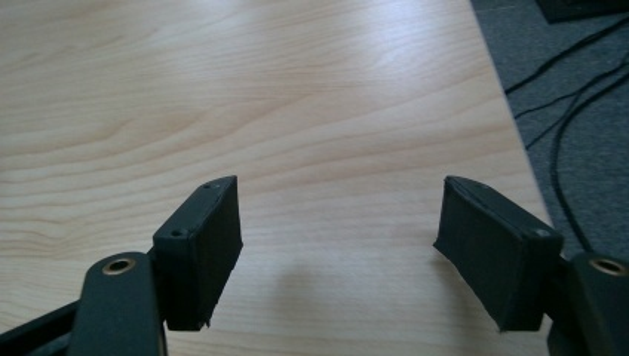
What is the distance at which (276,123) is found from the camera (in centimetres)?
16.2

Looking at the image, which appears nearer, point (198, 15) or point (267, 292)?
point (267, 292)

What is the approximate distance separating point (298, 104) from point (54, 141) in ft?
0.516

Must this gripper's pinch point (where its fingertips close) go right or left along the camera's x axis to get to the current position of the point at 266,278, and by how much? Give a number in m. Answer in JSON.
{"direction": "left", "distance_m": 0.027}

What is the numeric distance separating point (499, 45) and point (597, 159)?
527 millimetres

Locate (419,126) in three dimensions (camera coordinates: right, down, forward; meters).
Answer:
(0.046, -0.022, 0.141)

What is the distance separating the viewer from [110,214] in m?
0.155

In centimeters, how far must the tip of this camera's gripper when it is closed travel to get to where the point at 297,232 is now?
2.6

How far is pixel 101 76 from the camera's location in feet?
0.744

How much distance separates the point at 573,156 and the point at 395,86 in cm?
97.8

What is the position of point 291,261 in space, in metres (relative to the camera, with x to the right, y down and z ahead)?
(-0.008, 0.032, 0.122)

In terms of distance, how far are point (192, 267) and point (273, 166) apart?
83 mm

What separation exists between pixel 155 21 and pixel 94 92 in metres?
0.079

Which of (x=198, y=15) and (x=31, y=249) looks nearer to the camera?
(x=31, y=249)

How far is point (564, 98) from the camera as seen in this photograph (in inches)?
38.17

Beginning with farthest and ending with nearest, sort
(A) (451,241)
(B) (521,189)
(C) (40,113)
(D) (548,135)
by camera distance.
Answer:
1. (D) (548,135)
2. (C) (40,113)
3. (B) (521,189)
4. (A) (451,241)

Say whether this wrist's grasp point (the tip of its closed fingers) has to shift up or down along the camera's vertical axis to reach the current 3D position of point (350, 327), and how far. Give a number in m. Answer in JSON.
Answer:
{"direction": "down", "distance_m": 0.042}

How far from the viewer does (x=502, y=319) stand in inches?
2.72

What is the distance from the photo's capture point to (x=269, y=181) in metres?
0.144

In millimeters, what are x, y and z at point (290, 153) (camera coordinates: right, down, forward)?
(-11, -11, 150)

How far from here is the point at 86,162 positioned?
0.180 m

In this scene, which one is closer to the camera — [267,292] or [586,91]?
[267,292]

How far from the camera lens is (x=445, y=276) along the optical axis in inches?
4.20

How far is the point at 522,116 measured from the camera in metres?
0.975

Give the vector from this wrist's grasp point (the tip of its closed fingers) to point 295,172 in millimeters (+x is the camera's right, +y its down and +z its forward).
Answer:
(-17, -9, 31)

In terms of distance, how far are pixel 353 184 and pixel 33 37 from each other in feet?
1.112

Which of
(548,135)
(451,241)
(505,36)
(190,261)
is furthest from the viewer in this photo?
(505,36)
